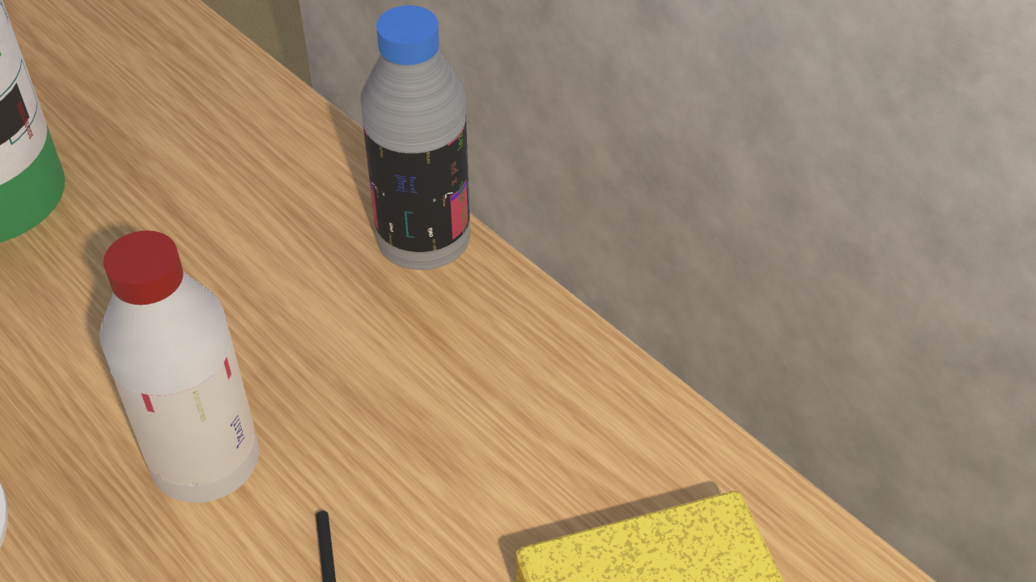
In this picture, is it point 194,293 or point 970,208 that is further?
point 970,208

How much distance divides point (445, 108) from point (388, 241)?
100mm

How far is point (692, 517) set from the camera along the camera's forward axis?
589 millimetres

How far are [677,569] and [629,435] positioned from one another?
0.103m

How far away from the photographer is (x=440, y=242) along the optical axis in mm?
721

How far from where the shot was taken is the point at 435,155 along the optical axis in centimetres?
67.2

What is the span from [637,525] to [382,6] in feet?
2.750

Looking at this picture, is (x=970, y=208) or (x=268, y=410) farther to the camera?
(x=970, y=208)

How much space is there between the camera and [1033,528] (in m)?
0.986

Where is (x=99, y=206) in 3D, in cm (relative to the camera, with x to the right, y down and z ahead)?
(-24.3, -4.9, 76.7)

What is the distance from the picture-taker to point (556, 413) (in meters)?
0.671

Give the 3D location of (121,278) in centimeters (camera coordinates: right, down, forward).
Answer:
(-16.1, -0.5, 53.5)

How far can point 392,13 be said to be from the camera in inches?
25.38

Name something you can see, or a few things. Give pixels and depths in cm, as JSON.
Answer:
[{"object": "bottle", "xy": [416, 144], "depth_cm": 66.3}]

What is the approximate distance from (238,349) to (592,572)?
0.782 feet

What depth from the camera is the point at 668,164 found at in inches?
42.82

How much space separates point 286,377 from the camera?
0.686 m

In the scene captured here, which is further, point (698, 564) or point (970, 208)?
point (970, 208)
